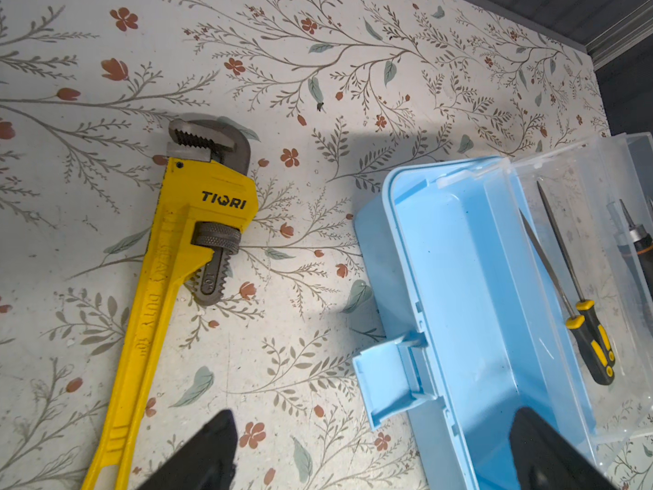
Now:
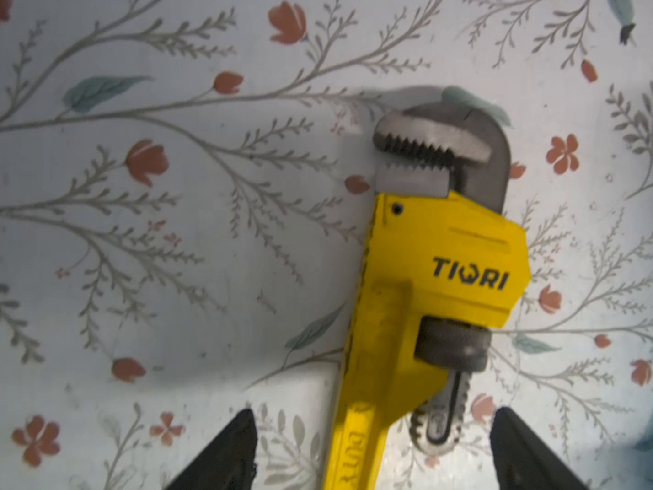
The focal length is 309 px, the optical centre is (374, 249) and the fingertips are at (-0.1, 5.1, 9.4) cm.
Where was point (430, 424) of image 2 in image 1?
[204, 284]
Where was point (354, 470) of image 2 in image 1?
[152, 317]
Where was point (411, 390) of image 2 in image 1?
[189, 261]
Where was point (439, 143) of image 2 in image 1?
[205, 136]
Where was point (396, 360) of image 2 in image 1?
[179, 245]
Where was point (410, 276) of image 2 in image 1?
[188, 199]
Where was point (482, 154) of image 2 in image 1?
[230, 144]
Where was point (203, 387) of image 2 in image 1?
[31, 278]
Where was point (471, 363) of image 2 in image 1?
[227, 244]
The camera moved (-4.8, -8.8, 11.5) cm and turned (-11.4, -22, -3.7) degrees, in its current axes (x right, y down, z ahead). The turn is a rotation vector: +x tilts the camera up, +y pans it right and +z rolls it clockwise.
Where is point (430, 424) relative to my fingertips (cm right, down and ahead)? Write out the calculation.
Same point in image 1: (204, 284)
Lens distortion: small
Corrected for the turn = (204, 284) rotated by (11.4, 22, 3.7) degrees = (337, 215)
Parallax in y = 215 − 424 = -209 px
Pixels from centre = 215 − 249 = -34 px
Depth = (focal length × move down − pixels from centre × move ahead) / parallax = (309 × (-8.8) − (-34) × 11.5) / (-209) = (-2719.2 − (-391)) / (-209) = -2328.2 / (-209) = 11.1 cm
Right of the camera ≈ 2.0 cm
Down from the camera ≈ 5.9 cm
From the fingertips = (right, down, depth) − fingertips = (2.0, 5.9, 11.1) − (-0.1, 5.1, 9.4) = (2.1, 0.8, 1.7) cm
Between the fingers? maybe
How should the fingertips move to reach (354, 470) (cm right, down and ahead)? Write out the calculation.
Same point in image 1: (152, 317)
Lens distortion: small
Corrected for the turn = (152, 317) rotated by (11.4, 22, 3.7) degrees = (300, 240)
Parallax in y = 240 − 470 = -230 px
Pixels from centre = 240 − 249 = -9 px
Depth = (focal length × move down − pixels from centre × move ahead) / parallax = (309 × (-8.8) − (-9) × 11.5) / (-230) = (-2719.2 − (-103.5)) / (-230) = -2615.7 / (-230) = 11.4 cm
Right of the camera ≈ -0.7 cm
Down from the camera ≈ 7.6 cm
From the fingertips = (right, down, depth) − fingertips = (-0.7, 7.6, 11.4) − (-0.1, 5.1, 9.4) = (-0.6, 2.5, 2.0) cm
Between the fingers? no
